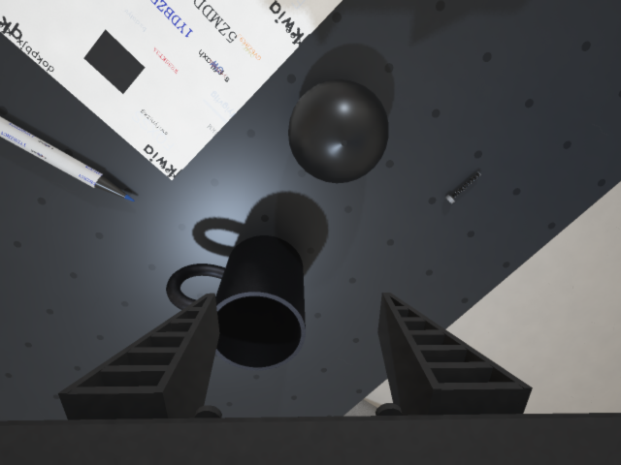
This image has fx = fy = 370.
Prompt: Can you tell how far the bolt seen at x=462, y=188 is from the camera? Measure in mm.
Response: 299mm

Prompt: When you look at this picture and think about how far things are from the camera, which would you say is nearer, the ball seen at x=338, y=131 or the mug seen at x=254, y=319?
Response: The ball

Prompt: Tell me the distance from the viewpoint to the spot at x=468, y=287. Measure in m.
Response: 0.346m

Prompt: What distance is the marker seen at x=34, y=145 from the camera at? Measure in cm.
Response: 26.7cm

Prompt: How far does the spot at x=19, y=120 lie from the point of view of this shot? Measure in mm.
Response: 270mm

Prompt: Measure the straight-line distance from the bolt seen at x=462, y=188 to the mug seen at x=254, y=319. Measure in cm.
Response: 20.1cm

